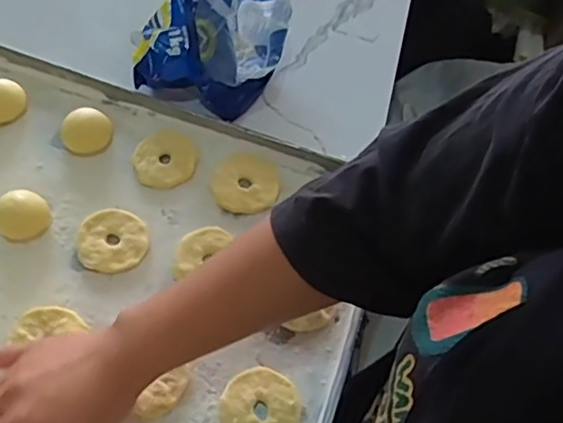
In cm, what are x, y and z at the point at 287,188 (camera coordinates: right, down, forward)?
(0.5, -2.2, 58.1)

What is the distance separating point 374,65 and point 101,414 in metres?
0.433

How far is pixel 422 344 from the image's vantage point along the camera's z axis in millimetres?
303

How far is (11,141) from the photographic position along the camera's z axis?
22.83 inches

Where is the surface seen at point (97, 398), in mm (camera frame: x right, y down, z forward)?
(-121, 122, 403)

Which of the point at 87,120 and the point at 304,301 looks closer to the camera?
the point at 304,301

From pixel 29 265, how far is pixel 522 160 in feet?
1.334

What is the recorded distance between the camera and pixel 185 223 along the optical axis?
544 millimetres

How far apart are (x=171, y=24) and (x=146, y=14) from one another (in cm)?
11.9

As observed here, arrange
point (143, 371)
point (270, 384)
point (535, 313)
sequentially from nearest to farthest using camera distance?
point (535, 313) → point (143, 371) → point (270, 384)

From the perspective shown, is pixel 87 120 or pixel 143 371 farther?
pixel 87 120

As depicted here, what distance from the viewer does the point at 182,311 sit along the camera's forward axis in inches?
16.71

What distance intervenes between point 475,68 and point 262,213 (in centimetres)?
71.6

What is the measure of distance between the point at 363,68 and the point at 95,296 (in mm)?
354

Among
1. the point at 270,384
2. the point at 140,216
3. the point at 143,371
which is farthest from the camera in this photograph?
the point at 140,216

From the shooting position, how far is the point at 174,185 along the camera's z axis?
56.2 centimetres

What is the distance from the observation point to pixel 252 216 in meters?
0.554

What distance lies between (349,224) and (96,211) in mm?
258

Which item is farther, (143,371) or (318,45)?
(318,45)

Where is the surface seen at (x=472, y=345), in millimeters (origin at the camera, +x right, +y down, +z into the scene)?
(82, 57, 274)

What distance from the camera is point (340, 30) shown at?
2.221 feet

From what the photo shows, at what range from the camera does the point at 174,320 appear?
423mm

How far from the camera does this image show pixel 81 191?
55.4cm
